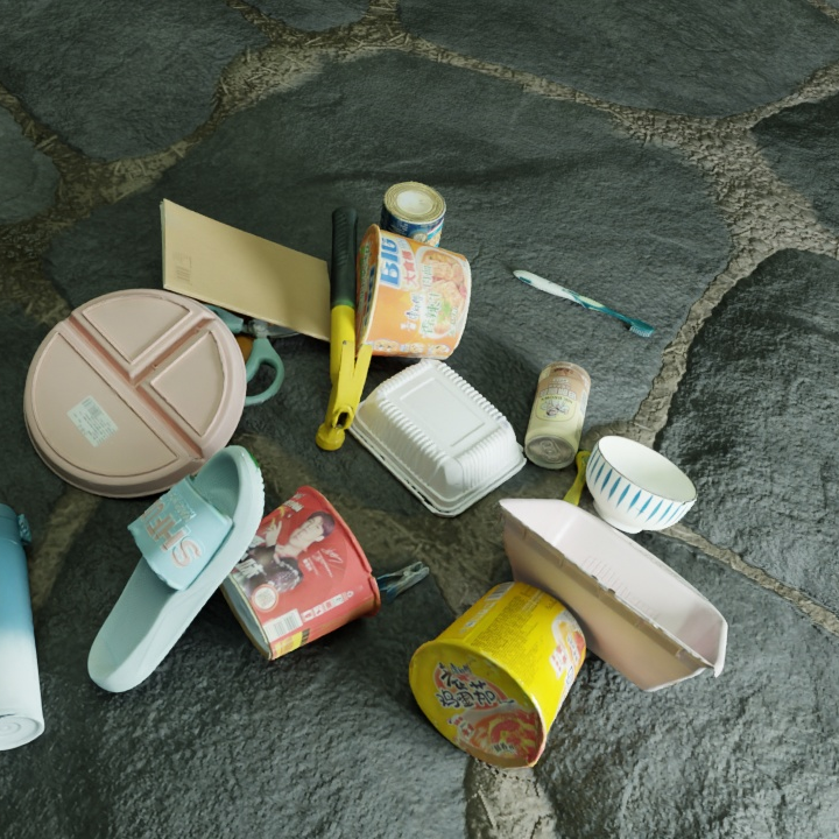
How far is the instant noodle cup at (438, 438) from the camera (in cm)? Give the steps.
Opposite edges: (382, 382), (495, 489)
Real size ≈ 16.7 cm
Apparent size = √((495 - 382)² + (489 - 382)²) = 156 px
Focal length ≈ 1070 px
Distance = focal length × real size / apparent size = 1070 × 16.7 / 156 = 114.5 cm
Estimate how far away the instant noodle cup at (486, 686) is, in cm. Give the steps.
Opposite edges: (531, 586), (458, 747)
Real size ≈ 15.8 cm
Apparent size = √((531 - 458)² + (747 - 586)²) = 177 px
Distance = focal length × real size / apparent size = 1070 × 15.8 / 177 = 95.5 cm
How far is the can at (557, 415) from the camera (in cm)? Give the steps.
Opposite edges: (571, 363), (546, 469)
Real size ≈ 12.1 cm
Apparent size = √((571 - 546)² + (469 - 363)²) = 109 px
Distance = focal length × real size / apparent size = 1070 × 12.1 / 109 = 118.8 cm
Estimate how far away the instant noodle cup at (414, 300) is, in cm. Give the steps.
Opposite edges: (376, 226), (377, 356)
Real size ≈ 14.7 cm
Apparent size = √((377 - 376)² + (356 - 226)²) = 130 px
Distance = focal length × real size / apparent size = 1070 × 14.7 / 130 = 121.0 cm
